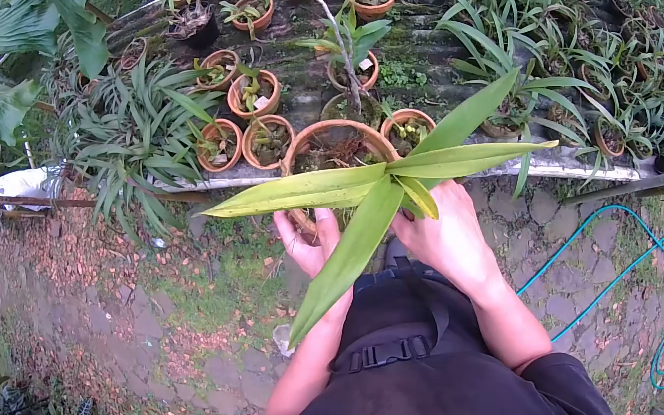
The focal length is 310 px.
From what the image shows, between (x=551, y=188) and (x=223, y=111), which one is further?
(x=551, y=188)

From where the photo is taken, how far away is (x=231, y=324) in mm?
1410

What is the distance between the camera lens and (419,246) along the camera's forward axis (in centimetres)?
28.3

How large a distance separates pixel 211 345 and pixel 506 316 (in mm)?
1516

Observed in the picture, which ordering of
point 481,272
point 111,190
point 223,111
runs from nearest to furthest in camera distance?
1. point 481,272
2. point 111,190
3. point 223,111

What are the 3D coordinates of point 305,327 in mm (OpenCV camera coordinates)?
(-15, 65, 156)

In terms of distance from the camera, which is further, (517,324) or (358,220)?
(517,324)

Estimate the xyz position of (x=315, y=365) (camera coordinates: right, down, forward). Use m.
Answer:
(-0.022, 0.205, 0.359)

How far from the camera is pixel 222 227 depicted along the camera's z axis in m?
1.471

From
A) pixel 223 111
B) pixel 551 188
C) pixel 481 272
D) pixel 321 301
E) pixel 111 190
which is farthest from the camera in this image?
pixel 551 188

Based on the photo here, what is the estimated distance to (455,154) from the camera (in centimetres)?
20.1

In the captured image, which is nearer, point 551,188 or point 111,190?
point 111,190

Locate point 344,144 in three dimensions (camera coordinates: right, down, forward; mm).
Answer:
(14, -74, 355)

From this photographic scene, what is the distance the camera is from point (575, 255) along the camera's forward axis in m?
1.180

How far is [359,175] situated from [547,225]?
1461 mm

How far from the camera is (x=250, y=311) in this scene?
1417 mm

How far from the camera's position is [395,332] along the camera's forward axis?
35.3 cm

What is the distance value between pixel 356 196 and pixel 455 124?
8.5 cm

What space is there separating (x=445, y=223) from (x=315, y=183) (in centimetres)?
14.7

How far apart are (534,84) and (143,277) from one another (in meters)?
1.908

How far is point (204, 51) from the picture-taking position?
3.031 feet

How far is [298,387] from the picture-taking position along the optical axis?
35.9 cm

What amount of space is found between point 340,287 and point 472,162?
0.128 m
